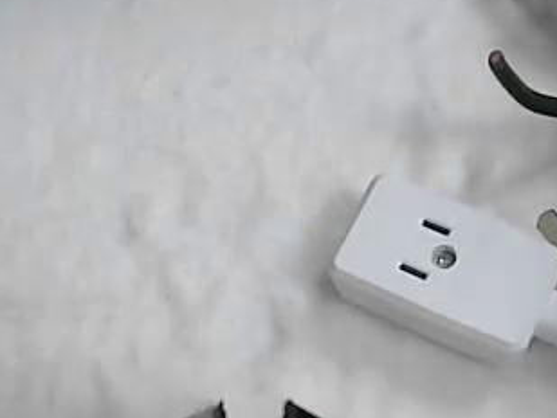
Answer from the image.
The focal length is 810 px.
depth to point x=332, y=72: 24 cm
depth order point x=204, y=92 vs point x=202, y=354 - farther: point x=204, y=92
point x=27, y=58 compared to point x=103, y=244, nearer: point x=103, y=244
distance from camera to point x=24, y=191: 25 cm
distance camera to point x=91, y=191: 24 cm
